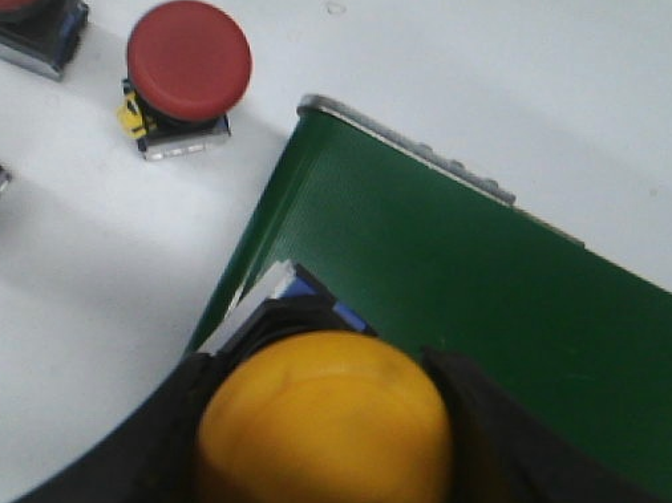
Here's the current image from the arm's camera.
the red button @ (187, 49) how wide
Report lengths in inches. Format: JSON
Answer: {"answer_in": 1.5}
depth of the red button @ (187, 49)
Report lengths in inches. Format: JSON
Answer: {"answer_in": 8.0}
